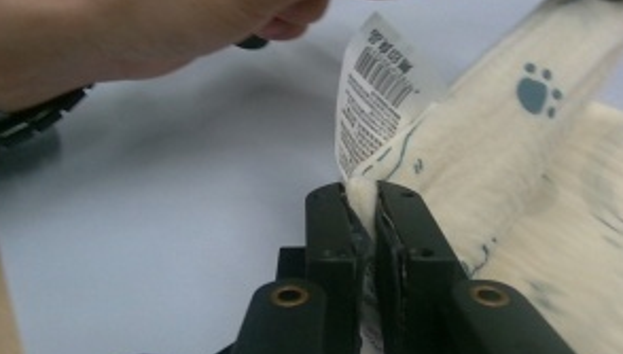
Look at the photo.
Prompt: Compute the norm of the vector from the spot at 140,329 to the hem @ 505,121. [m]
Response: The distance is about 0.138 m.

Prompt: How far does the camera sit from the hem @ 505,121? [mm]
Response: Maybe 123 mm.

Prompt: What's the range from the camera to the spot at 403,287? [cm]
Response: Close to 7.4 cm.

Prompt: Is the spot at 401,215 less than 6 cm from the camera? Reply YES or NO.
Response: NO

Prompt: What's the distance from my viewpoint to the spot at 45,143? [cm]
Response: Its depth is about 22.6 cm.

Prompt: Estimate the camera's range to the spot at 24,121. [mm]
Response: Estimated at 185 mm.

